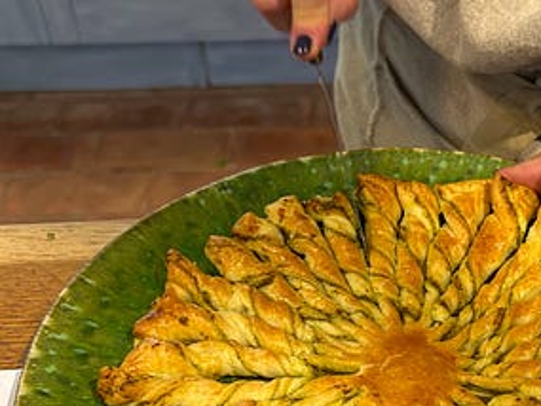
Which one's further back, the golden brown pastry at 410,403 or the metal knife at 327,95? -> metal knife
